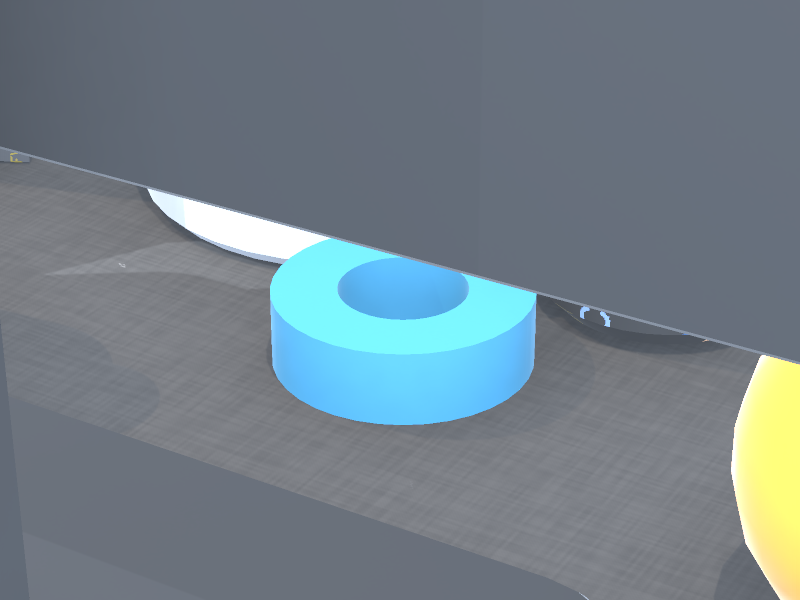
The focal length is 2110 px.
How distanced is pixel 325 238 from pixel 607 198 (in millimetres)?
284

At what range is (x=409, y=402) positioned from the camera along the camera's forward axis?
1.607ft

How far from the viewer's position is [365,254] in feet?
1.73

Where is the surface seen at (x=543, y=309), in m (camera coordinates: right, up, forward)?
(0.037, -0.002, 0.542)

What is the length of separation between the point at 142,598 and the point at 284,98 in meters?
0.15

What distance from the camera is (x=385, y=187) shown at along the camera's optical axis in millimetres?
291

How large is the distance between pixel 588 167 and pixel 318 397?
233 mm

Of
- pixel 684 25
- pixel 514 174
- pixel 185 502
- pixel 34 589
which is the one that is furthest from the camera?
pixel 185 502

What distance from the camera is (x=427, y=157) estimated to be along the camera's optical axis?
285 mm

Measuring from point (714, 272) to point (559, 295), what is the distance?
0.02 meters

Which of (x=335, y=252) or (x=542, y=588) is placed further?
(x=335, y=252)

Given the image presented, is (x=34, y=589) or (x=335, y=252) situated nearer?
(x=34, y=589)

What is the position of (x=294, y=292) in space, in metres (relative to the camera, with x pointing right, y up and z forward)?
(-0.025, 0.002, 0.510)

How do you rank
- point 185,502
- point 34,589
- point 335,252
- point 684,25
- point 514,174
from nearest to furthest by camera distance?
point 684,25 < point 514,174 < point 34,589 < point 185,502 < point 335,252

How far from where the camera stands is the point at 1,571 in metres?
0.36

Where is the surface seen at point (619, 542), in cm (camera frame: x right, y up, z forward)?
(4.7, -5.2, 45.1)

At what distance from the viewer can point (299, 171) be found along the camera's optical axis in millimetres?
297

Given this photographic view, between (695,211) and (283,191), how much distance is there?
0.06 m

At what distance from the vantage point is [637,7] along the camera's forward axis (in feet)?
0.85

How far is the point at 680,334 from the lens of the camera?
0.52 meters

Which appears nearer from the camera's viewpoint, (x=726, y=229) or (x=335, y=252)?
(x=726, y=229)

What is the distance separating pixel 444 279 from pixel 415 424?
0.155 feet

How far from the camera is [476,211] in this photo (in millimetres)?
284
